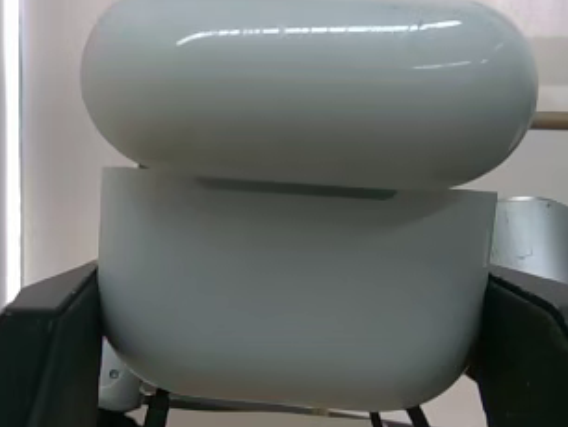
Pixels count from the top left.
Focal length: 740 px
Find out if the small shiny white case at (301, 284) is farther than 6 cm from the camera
Yes.
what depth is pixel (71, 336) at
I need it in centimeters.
Approximately 8.2 cm.
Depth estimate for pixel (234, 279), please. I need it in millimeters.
Depth: 91 mm.
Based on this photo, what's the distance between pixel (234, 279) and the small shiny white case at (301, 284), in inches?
Estimated: 0.3 in.
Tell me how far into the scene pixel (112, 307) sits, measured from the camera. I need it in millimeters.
The depth is 93 mm.
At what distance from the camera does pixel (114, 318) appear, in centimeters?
Pixel (114, 318) sits about 9.3 cm away.
